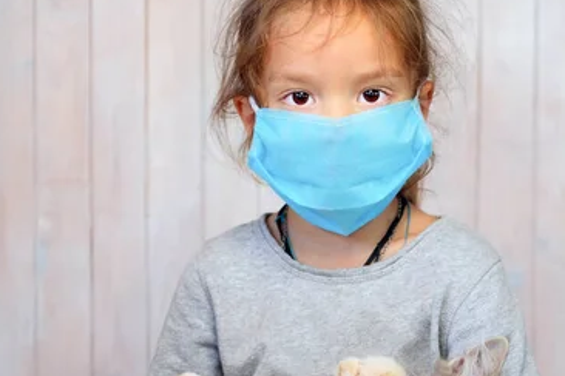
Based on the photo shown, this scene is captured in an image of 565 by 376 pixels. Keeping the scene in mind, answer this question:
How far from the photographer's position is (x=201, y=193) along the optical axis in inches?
103

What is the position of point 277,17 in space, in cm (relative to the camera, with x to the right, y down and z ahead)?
(-1, -26, 167)

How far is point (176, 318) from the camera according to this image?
1.79 m

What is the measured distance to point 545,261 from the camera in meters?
2.56

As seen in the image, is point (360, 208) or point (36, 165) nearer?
point (360, 208)

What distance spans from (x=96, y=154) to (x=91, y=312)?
0.38 meters

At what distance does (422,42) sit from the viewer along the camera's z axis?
171 centimetres

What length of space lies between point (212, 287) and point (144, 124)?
0.94 meters

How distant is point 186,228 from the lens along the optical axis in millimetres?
2620

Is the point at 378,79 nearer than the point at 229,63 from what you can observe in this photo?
Yes

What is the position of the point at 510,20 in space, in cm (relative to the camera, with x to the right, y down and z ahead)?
(54, -40, 254)

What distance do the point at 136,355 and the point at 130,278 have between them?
0.62ft

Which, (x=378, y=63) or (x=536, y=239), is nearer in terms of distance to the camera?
(x=378, y=63)

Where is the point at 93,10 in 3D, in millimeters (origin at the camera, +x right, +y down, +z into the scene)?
(-452, -427, 2621)

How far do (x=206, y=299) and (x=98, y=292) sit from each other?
3.09ft

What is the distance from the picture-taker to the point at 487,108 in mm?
2557

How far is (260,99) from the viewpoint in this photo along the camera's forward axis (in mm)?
1715

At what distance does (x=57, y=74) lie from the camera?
2.63 m

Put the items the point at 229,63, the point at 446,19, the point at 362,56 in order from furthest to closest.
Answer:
the point at 446,19, the point at 229,63, the point at 362,56

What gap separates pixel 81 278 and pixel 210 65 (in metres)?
0.60

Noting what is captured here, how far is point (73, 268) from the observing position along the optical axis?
265cm

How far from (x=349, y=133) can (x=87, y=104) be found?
118cm

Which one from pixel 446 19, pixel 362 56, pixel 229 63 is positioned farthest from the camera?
pixel 446 19
